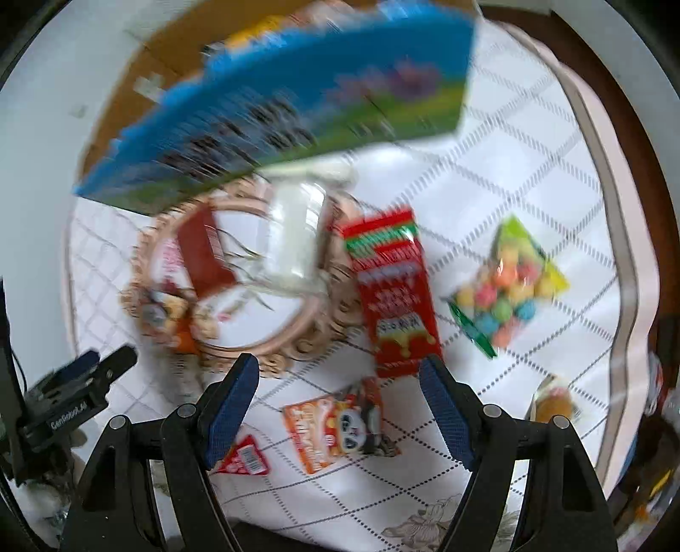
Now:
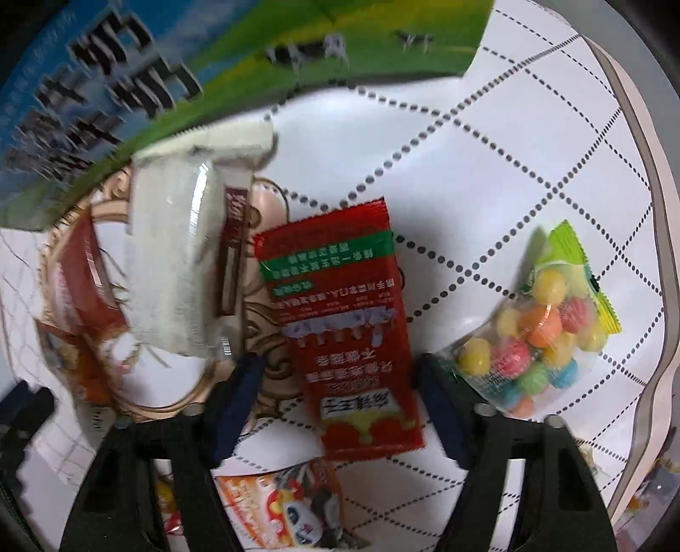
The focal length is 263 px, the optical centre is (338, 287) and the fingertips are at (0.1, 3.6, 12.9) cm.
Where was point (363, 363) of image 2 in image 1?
[403, 297]
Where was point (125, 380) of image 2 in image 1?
[219, 327]
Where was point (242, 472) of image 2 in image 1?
[305, 398]
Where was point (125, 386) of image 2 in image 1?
[217, 333]
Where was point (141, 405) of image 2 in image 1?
[227, 347]
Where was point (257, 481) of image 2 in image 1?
[318, 402]
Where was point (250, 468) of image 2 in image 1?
[315, 391]
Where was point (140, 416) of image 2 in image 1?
[224, 358]
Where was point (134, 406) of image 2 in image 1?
[220, 350]
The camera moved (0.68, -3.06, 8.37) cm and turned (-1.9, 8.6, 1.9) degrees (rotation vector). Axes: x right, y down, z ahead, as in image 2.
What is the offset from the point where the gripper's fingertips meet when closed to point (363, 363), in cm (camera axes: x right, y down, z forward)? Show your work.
In image 1: (403, 297)
Lens distortion: small
Without the rotation = (403, 297) rotated by (1.9, -8.6, -1.9) degrees = (362, 287)
Disparity in y = 287 − 363 = -76 px
Pixels from centre = 287 − 287 = 0 px
Depth = (focal length × move down − pixels from centre × move ahead) / disparity = (263 × (-3.06) − 0 × 8.37) / (-76) = (-804.78 − 0) / (-76) = -804.78 / (-76) = 10.6 cm
Right of the camera = (x − centre x) × depth / focal length = (363 − 338) × 10.6 / 263 = 1.0 cm
Down from the camera = (y − centre y) × depth / focal length = (363 − 287) × 10.6 / 263 = 3.1 cm
Offset = (right, down, depth) − fingertips = (1.0, 3.1, 10.6) − (0.1, 3.6, 12.9) = (0.9, -0.5, -2.3) cm
Between the fingers? maybe
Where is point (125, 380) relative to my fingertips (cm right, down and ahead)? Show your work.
In image 1: (219, 327)
Lens distortion: too large to triangulate
Depth ≈ 13.6 cm
Right of the camera ≈ -15.7 cm
Down from the camera ≈ 6.8 cm
Offset = (right, down, depth) − fingertips = (-15.7, 6.8, 13.6) − (0.1, 3.6, 12.9) = (-15.8, 3.2, 0.7) cm
Between the fingers? no
